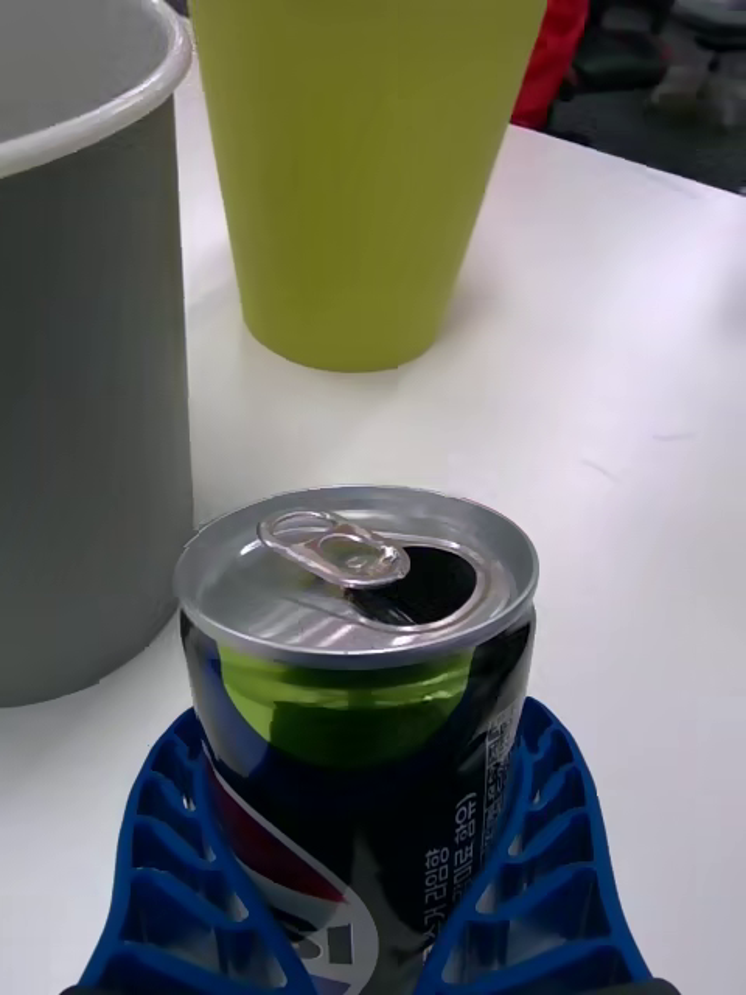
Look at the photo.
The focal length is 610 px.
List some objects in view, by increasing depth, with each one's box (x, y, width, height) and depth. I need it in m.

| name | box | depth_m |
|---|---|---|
| gray cup | [0, 0, 193, 706] | 0.211 |
| yellow-green cup | [191, 0, 355, 372] | 0.307 |
| black office chair | [563, 0, 110, 98] | 1.877 |

